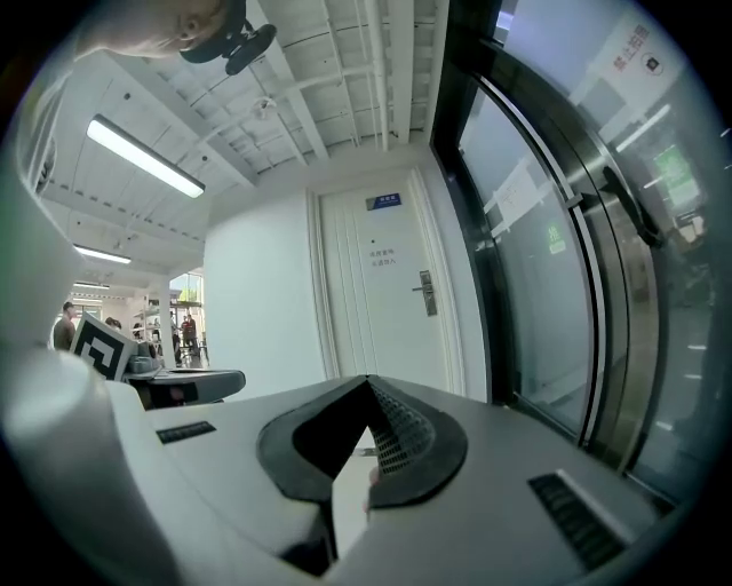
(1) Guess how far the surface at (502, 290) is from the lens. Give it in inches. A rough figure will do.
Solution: 44
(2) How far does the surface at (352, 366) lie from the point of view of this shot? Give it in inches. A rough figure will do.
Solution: 54
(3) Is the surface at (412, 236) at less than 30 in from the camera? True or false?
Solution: false
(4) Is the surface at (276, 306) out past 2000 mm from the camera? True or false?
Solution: false
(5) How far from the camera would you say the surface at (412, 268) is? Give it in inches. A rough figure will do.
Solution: 54
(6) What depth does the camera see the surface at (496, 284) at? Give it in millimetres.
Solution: 1162
